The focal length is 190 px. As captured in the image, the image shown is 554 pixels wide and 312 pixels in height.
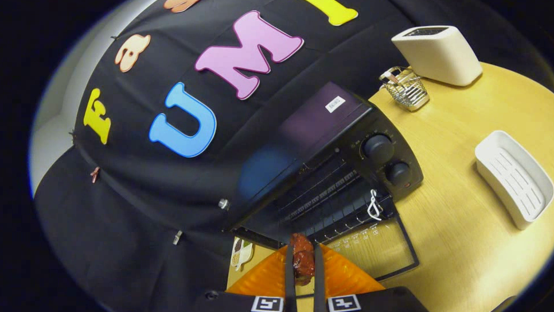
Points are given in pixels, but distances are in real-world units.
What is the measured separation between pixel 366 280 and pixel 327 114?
0.244 m

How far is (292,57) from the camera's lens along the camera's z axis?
63.5cm

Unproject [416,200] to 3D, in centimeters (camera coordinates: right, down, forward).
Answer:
(22.6, 8.1, 23.8)

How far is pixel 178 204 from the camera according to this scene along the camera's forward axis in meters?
0.904

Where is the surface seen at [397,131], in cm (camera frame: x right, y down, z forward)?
(14.3, -3.7, 19.1)

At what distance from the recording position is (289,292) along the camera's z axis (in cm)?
6.9

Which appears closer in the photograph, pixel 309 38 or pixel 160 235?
pixel 309 38

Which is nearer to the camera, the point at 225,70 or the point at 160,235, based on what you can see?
the point at 225,70

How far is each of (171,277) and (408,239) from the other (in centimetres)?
101.1

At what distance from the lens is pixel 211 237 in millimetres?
929

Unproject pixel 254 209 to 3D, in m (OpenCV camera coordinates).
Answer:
(-0.036, 0.093, 0.276)

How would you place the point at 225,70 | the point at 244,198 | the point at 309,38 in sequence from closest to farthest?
the point at 244,198, the point at 309,38, the point at 225,70

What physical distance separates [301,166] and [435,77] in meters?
0.463

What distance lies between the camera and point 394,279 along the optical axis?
0.169 meters

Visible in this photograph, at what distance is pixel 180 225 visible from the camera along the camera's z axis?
88.8cm

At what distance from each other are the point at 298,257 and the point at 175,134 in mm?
844

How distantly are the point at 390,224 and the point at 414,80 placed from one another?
0.391 meters

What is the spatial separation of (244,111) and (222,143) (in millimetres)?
189

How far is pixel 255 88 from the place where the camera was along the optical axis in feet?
2.303

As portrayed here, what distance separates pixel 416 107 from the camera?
0.354m

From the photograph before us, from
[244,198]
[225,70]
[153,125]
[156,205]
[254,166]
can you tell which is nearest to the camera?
[244,198]

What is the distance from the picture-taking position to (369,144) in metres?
0.195

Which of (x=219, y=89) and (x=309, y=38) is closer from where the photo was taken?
(x=309, y=38)
